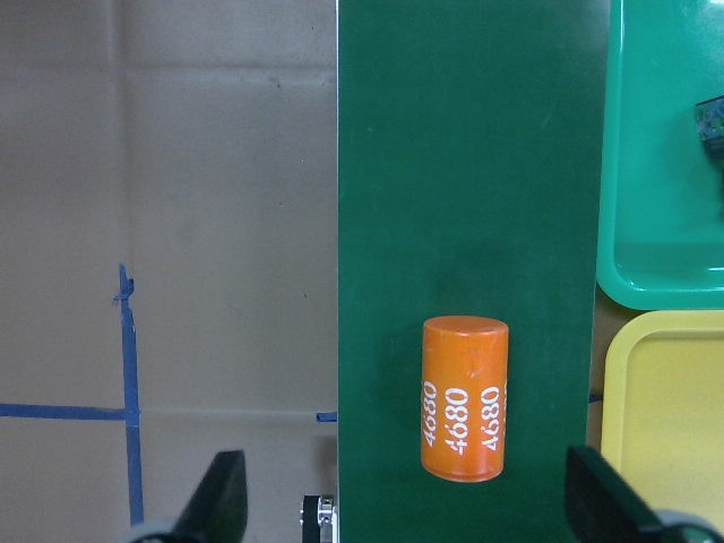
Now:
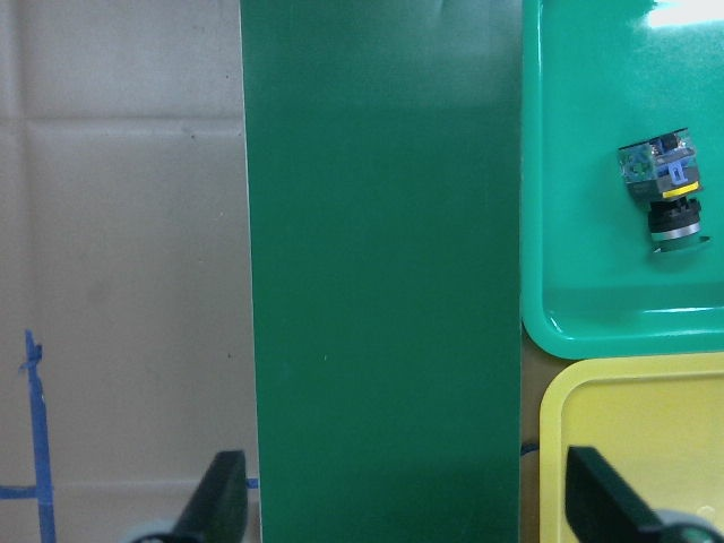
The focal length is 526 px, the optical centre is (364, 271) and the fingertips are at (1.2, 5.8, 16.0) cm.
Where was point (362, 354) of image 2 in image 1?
[440, 291]
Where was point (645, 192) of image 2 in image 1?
[721, 149]
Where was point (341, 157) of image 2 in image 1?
[429, 100]
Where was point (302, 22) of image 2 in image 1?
out of view
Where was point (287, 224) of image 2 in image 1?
[374, 164]
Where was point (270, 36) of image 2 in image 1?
out of view
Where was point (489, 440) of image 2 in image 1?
[560, 380]
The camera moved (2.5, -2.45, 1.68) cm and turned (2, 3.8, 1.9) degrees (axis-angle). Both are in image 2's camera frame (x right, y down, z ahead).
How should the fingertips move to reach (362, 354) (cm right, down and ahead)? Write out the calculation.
Same point in image 1: (440, 291)
Lens distortion: small
Without the rotation = (440, 291) rotated by (-2, -3.8, -1.9) degrees = (406, 307)
Parallax in y = 307 - 354 = -47 px
Pixels from centre = 307 - 271 = 36 px
Depth = (focal length · move down - pixels from centre · move ahead) / parallax = (526 · (-2.45) - 36 · 1.68) / (-47) = (-1288.7 - 60.48) / (-47) = -1349.18 / (-47) = 28.7 cm
Right of the camera = (x - centre x) · depth / focal length = (362 - 364) · 28.7 / 526 = -0.1 cm
Down from the camera = (y - centre y) · depth / focal length = (354 - 271) · 28.7 / 526 = 4.5 cm
Offset = (right, down, depth) - fingertips = (-0.1, 4.5, 28.7) - (1.2, 5.8, 16.0) = (-1.3, -1.3, 12.7) cm
Would the fingertips close on that exact spot? no
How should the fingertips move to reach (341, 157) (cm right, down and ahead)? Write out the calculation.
Same point in image 1: (429, 100)
Lens distortion: small
Without the rotation = (429, 100) rotated by (-2, -3.8, -1.9) degrees = (388, 120)
Parallax in x = 388 - 341 = 47 px
Pixels from centre = 388 - 364 = 24 px
Depth = (focal length · move right - pixels from centre · move ahead) / parallax = (526 · 2.5 - 24 · 1.68) / 47 = (1315 - 40.32) / 47 = 1274.68 / 47 = 27.1 cm
Right of the camera = (x - centre x) · depth / focal length = (341 - 364) · 27.1 / 526 = -1.2 cm
Down from the camera = (y - centre y) · depth / focal length = (157 - 271) · 27.1 / 526 = -5.9 cm
Offset = (right, down, depth) - fingertips = (-1.2, -5.9, 27.1) - (1.2, 5.8, 16.0) = (-2.4, -11.7, 11.1) cm
Would the fingertips close on that exact spot? no
